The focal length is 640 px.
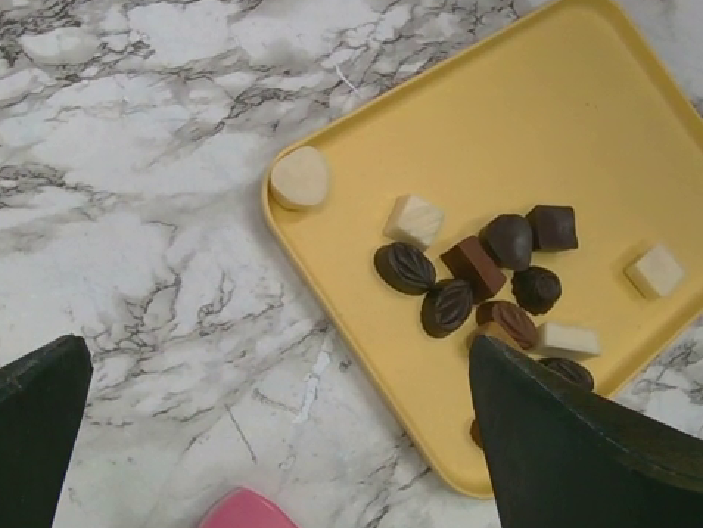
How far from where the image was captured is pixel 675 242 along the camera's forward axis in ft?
1.432

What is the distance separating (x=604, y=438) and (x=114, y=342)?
0.878ft

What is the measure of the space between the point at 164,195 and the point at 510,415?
0.257 metres

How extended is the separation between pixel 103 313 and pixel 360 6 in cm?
24.6

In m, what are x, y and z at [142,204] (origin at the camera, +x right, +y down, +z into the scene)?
(-0.110, -0.031, 0.329)

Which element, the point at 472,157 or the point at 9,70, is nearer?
the point at 9,70

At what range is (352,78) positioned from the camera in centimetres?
38.9

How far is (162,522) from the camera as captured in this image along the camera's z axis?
0.296 m

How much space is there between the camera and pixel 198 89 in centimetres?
35.5

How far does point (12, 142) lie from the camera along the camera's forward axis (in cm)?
31.4

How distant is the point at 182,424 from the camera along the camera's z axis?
30.9cm

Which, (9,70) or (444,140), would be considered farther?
(444,140)

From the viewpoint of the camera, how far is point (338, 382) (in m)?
0.341

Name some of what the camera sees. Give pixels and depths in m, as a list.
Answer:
- tray (591, 101): 0.442 m

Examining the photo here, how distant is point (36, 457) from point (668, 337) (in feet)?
1.257

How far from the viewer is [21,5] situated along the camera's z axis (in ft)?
1.093

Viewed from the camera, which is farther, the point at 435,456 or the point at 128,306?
the point at 435,456

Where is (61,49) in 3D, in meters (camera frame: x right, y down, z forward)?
(-0.157, -0.116, 0.334)
